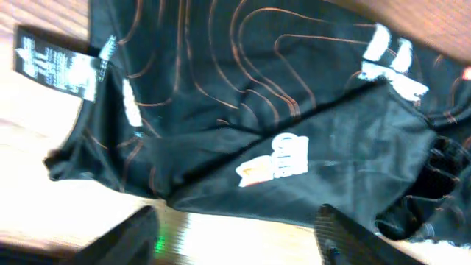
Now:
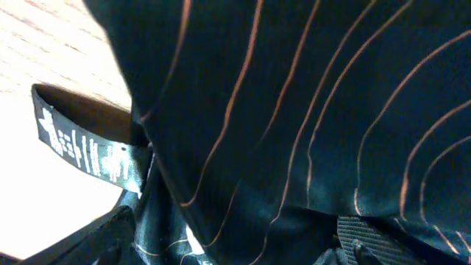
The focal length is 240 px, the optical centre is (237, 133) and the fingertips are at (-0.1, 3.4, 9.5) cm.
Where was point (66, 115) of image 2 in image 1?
[42, 38]
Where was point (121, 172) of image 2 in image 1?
[81, 82]
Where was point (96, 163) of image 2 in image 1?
[62, 75]
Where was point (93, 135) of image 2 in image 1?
[62, 49]
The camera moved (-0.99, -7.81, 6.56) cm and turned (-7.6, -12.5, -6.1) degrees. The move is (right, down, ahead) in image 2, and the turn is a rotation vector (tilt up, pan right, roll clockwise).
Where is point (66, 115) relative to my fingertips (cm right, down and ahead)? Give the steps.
In image 1: (42, 38)
Lens distortion: small
With the camera's turn undone = (42, 38) rotated by (7.6, 12.5, 6.1) degrees = (119, -2)
Disparity in y = -2 - 115 = -117 px
Pixels from centre = -2 - 133 = -135 px
Depth = (focal length · move down - pixels from centre · move ahead) / disparity = (240 · (-7.81) - (-135) · 6.56) / (-117) = (-1874.4 - (-885.6)) / (-117) = -988.8 / (-117) = 8.5 cm
Right of the camera = (x - centre x) · depth / focal length = (66 - 237) · 8.5 / 240 = -6.1 cm
Down from the camera = (y - centre y) · depth / focal length = (115 - 133) · 8.5 / 240 = -0.6 cm
Offset = (right, down, depth) - fingertips = (-6.1, -0.6, 8.5) - (-0.1, 3.4, 9.5) = (-6.0, -4.0, -1.0) cm
Is that point where the fingertips would close? no
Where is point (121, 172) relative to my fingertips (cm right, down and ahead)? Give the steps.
In image 1: (81, 82)
Lens distortion: small
With the camera's turn undone = (81, 82) rotated by (7.6, 12.5, 6.1) degrees = (150, 42)
Disparity in y = 42 - 172 = -130 px
Pixels from centre = 42 - 133 = -91 px
Depth = (focal length · move down - pixels from centre · move ahead) / disparity = (240 · (-7.81) - (-91) · 6.56) / (-130) = (-1874.4 - (-596.96)) / (-130) = -1277.44 / (-130) = 9.8 cm
Right of the camera = (x - centre x) · depth / focal length = (121 - 237) · 9.8 / 240 = -4.7 cm
Down from the camera = (y - centre y) · depth / focal length = (172 - 133) · 9.8 / 240 = 1.6 cm
Offset = (right, down, depth) - fingertips = (-4.7, 1.6, 9.8) - (-0.1, 3.4, 9.5) = (-4.6, -1.8, 0.3) cm
Is that point where the fingertips would close? maybe
